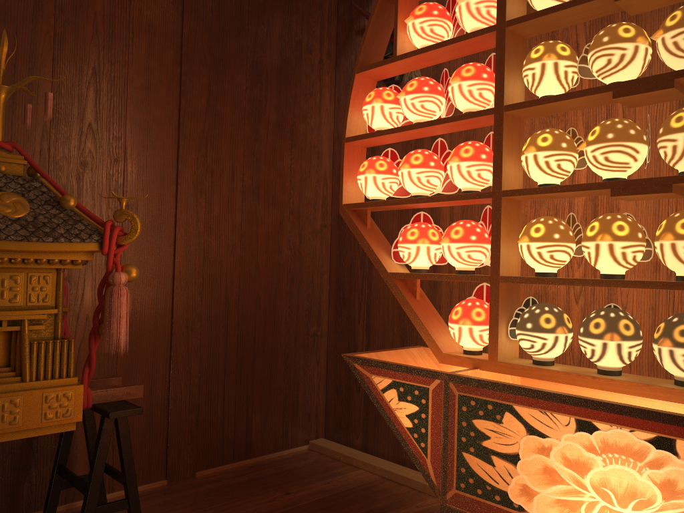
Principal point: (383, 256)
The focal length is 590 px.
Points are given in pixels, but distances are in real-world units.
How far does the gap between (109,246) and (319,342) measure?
142 cm

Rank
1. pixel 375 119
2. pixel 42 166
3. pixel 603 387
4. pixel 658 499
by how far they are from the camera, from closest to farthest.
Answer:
pixel 658 499 < pixel 603 387 < pixel 375 119 < pixel 42 166

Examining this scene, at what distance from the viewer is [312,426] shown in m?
2.87

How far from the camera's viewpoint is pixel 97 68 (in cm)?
215

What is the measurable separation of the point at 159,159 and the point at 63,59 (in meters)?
0.47

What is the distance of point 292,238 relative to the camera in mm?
2778

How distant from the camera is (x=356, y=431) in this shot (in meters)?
2.77

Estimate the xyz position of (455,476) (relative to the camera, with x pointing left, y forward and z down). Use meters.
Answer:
(-0.18, 1.44, 0.54)

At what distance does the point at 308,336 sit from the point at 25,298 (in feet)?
4.67

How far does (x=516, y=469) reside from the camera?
132 cm

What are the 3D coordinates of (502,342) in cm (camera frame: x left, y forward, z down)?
(-31, 153, 22)

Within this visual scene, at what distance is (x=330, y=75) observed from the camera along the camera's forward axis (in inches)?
116

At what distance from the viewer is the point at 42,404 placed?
5.16 ft

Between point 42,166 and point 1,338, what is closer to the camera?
point 1,338

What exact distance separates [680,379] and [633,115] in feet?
3.30

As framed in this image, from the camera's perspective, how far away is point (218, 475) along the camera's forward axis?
244 centimetres

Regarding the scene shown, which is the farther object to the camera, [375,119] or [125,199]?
[375,119]

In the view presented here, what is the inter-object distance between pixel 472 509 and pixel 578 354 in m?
0.81

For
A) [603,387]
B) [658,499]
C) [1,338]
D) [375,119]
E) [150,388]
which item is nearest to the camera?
[658,499]

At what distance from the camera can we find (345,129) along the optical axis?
195cm

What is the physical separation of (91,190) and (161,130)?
369 mm

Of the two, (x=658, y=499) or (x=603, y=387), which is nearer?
(x=658, y=499)

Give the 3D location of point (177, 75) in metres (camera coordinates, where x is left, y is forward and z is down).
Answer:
(0.83, 2.37, -0.72)
